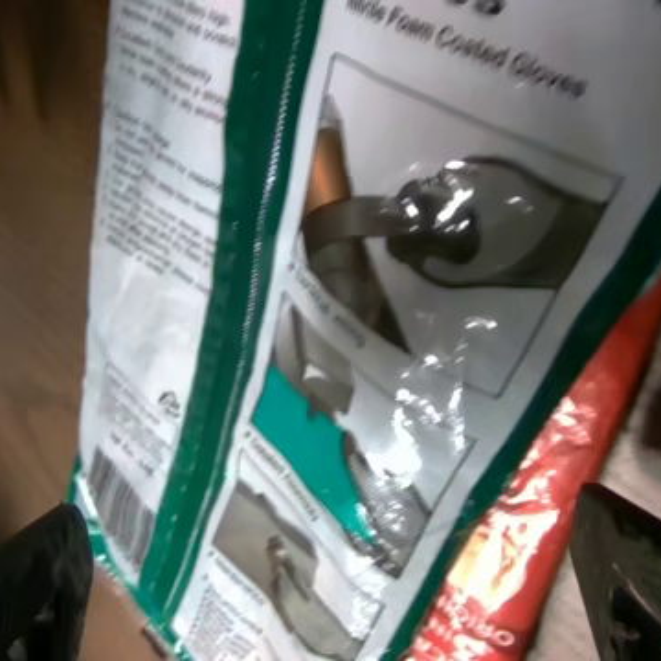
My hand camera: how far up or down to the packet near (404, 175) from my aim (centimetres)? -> Up 5.4 centimetres.
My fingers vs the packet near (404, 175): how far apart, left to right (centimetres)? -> Right 1.4 centimetres.
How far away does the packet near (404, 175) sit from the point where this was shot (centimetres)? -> 9.3 centimetres.
